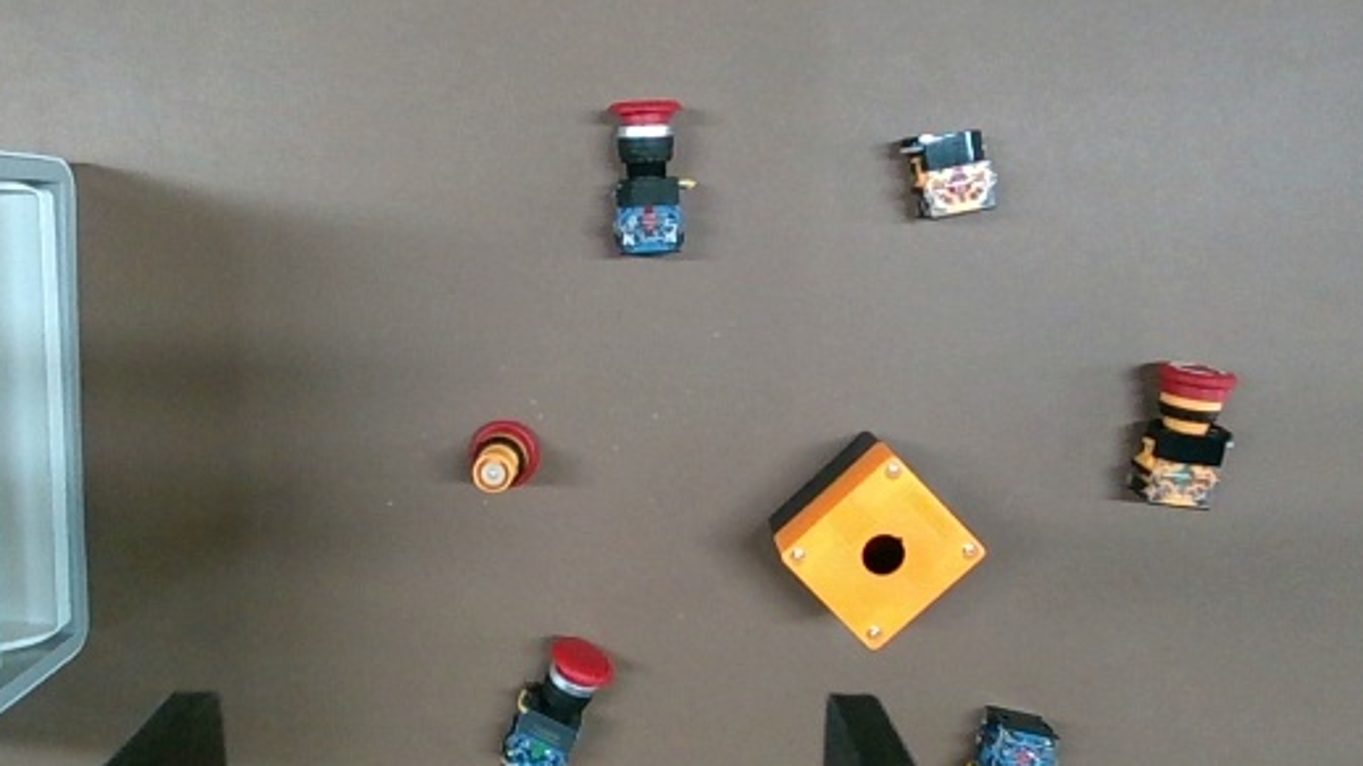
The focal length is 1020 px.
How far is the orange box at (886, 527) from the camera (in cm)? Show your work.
Actual size ~ 7.6 cm
Opposite edges: (819, 595), (927, 487)
Size in pixels = sqrt((927 - 819)**2 + (595 - 487)**2) = 153 px
Distance = focal length * actual size / size in pixels = 1020 * 7.6 / 153 = 50.7 cm
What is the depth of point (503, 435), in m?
0.556
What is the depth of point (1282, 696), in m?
0.581
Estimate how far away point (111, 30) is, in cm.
53.9
